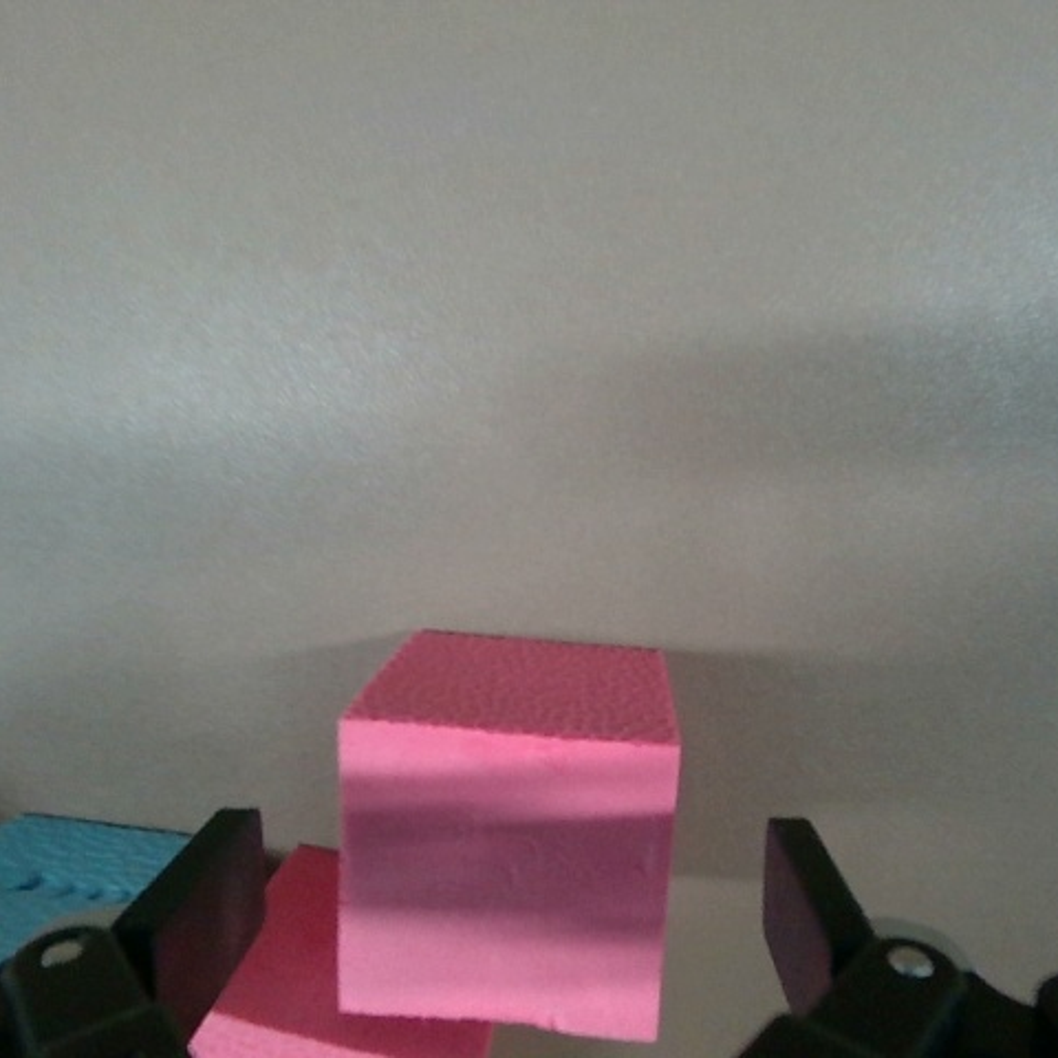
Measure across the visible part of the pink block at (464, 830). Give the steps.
Real span ≈ 5.9 cm
Opposite edges: (341, 820), (670, 848)
Span in pixels = sqrt((670 - 341)^2 + (848 - 820)^2) = 330 px
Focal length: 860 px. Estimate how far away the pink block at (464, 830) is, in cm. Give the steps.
Distance from the camera = focal length * real span / span in pixels = 860 * 5.9 / 330 = 15.4 cm
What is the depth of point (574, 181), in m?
0.188
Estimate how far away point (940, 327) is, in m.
0.188
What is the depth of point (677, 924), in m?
0.217
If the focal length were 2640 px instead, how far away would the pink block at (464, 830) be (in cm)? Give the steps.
Distance from the camera = focal length * real span / span in pixels = 2640 * 5.9 / 330 = 47.2 cm
